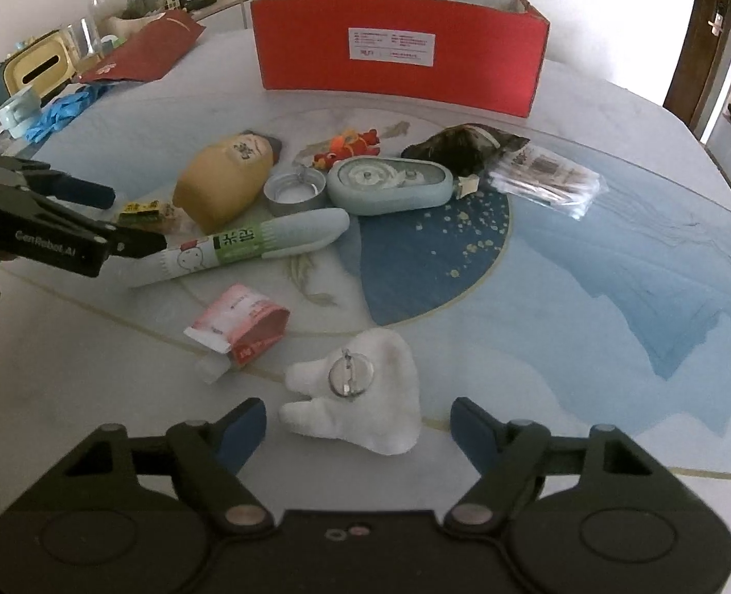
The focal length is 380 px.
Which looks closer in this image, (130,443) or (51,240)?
(130,443)

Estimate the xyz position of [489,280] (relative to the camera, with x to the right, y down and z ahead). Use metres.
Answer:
(0.069, -0.010, 0.206)

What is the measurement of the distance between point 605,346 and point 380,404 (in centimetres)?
13.3

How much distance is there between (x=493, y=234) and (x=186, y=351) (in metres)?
0.190

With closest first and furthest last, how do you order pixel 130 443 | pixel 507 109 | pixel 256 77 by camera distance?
pixel 130 443 < pixel 507 109 < pixel 256 77

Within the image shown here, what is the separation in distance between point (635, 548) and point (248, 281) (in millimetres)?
206

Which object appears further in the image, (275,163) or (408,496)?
(275,163)

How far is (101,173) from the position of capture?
29.6cm

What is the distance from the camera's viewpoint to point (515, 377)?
6.75 inches

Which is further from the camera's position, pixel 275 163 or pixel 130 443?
pixel 275 163

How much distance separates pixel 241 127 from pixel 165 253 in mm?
178

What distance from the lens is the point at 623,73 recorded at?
0.870 metres

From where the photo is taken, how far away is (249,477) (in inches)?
5.71

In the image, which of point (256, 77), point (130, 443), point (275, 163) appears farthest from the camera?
point (256, 77)

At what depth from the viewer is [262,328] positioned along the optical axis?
167 millimetres

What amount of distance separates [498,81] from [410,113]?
92 mm

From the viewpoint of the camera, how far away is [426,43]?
0.291m

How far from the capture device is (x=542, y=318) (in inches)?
7.52

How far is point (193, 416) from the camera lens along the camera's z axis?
6.34 inches

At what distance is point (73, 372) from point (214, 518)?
0.188 m

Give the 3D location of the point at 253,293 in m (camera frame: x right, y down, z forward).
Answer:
(-0.053, -0.002, 0.175)

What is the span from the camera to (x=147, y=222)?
0.747 ft

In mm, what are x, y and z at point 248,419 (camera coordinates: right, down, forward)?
(-36, 38, 111)
